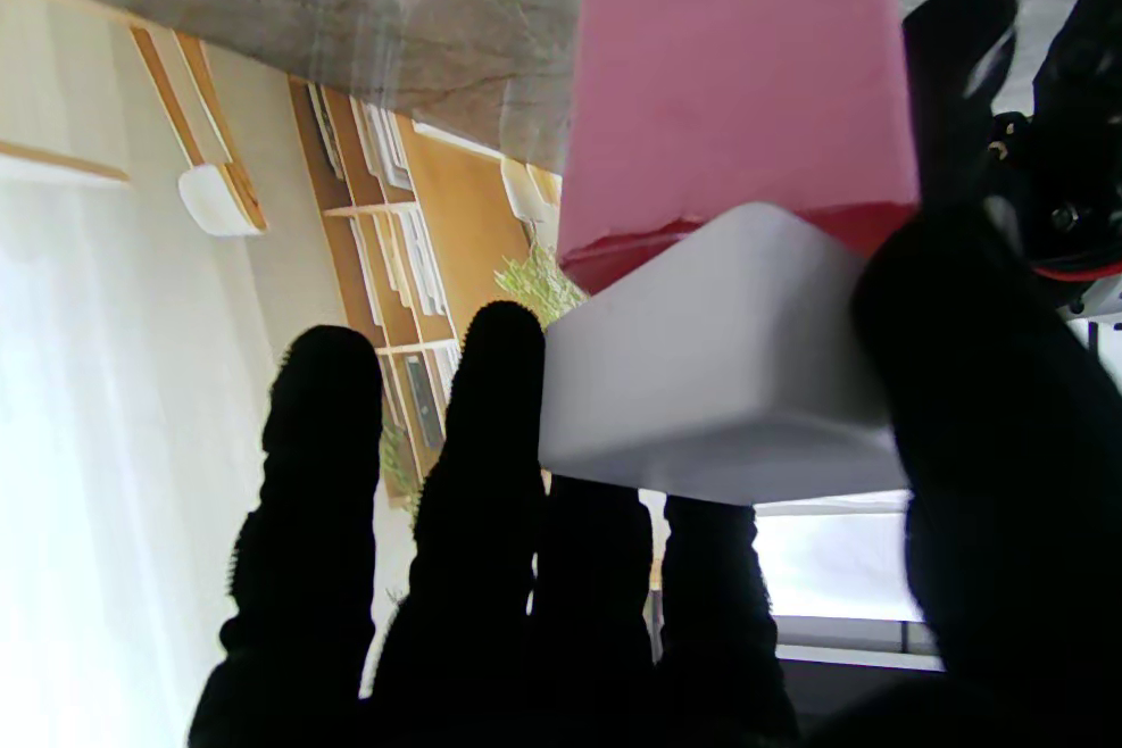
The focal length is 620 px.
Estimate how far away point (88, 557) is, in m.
0.294
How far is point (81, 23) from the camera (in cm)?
35.8
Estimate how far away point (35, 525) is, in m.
0.282
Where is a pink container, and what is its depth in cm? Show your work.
Position in the image: (742, 66)
Endpoints: (574, 122), (908, 122)
Apparent span = 908 - 574 = 334 px
Physical span: about 5.8 cm
Distance from the camera = focal length * physical span / apparent span = 620 * 5.8 / 334 = 10.8 cm
